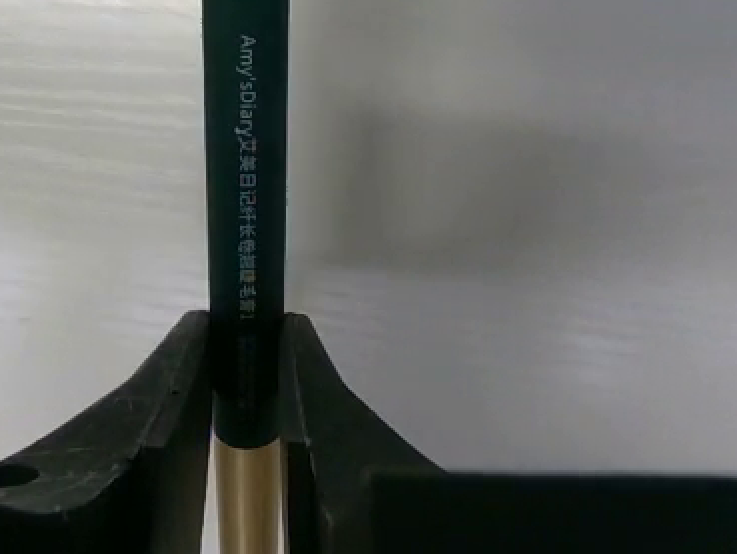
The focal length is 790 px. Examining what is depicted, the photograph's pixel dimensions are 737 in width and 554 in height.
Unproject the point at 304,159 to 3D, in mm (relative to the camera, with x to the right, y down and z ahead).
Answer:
(-14, -26, 169)

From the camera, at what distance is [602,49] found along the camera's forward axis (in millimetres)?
162

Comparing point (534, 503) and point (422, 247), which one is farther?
point (422, 247)

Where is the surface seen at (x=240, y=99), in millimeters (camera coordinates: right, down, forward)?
(-19, -26, 114)

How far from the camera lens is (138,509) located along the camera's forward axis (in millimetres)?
68

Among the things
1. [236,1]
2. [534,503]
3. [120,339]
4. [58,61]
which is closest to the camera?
[534,503]

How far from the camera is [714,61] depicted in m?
0.164

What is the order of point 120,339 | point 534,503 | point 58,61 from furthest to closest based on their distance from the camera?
point 120,339 → point 58,61 → point 534,503

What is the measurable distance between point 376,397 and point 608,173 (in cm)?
7.3

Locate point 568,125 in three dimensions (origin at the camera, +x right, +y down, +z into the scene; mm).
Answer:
(41, -32, 168)

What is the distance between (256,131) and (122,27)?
0.061 m

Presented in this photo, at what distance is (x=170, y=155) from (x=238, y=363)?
0.057 meters

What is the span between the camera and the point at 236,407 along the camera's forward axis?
138 mm

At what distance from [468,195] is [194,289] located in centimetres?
6.5

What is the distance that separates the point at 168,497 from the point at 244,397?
0.175 ft

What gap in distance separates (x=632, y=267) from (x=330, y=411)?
0.347 ft

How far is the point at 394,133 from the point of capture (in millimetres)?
167

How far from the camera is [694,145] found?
17.1 cm

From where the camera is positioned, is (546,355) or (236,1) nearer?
(236,1)

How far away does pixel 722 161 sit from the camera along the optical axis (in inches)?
6.77

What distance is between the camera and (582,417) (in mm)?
194

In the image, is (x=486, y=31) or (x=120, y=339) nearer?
(x=486, y=31)

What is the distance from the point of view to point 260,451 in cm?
14.4
